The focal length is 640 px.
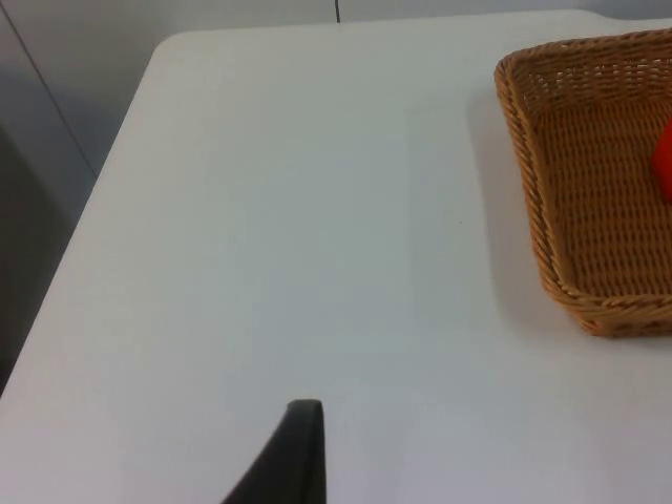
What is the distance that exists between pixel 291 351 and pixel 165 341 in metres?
0.097

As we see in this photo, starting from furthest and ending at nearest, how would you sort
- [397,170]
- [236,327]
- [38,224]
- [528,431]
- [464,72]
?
[38,224]
[464,72]
[397,170]
[236,327]
[528,431]

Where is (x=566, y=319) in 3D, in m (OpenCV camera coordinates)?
(0.163, 0.040, 0.466)

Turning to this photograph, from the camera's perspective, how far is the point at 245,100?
67.8cm

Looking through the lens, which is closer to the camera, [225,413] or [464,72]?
[225,413]

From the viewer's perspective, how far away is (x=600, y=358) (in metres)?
0.444

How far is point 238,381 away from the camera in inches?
17.98

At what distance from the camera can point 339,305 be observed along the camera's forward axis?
19.39 inches

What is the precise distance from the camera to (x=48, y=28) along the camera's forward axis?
2.633 feet

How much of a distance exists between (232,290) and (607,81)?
1.271 feet

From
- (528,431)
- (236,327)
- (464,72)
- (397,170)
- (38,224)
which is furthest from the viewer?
(38,224)

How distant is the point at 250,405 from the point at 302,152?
26.7 cm

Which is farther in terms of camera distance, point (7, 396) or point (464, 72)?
point (464, 72)

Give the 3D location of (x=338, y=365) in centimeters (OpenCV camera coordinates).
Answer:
(-0.1, 7.3, 45.8)

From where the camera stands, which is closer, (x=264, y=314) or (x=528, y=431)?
(x=528, y=431)

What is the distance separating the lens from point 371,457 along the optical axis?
412 millimetres

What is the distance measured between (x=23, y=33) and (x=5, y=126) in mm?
160

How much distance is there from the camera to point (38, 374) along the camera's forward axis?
47.7 cm

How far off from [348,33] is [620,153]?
1.129ft

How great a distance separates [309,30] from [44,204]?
52.9 centimetres

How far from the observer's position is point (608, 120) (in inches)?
23.19

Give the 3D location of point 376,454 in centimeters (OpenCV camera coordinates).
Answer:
(2.3, 12.2, 41.3)

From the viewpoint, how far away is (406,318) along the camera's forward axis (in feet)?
1.571
